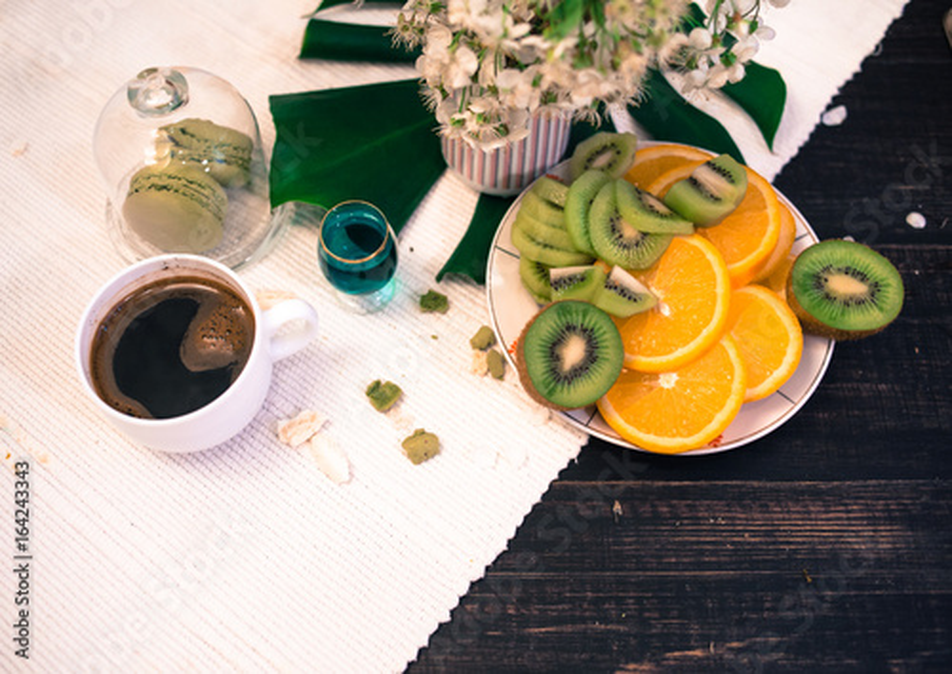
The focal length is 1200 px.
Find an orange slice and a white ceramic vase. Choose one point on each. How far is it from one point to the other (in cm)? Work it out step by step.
Orange slice: pixel (678, 400), depth ≈ 57.8 cm
White ceramic vase: pixel (511, 157), depth ≈ 62.1 cm
Difference in the image plane ≈ 14.7 cm
Depth difference = 62.1 - 57.8 = 4.3 cm
Distance = √(difference in the image plane² + depth difference²) = √(14.7² + 4.3²) = 15.3 cm
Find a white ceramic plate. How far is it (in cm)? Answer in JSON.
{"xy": [589, 417], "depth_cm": 58.9}
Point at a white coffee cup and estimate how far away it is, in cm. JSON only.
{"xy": [242, 385], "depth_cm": 55.5}
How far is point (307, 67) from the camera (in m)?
0.707
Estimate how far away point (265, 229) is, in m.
0.652
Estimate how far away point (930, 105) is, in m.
0.703
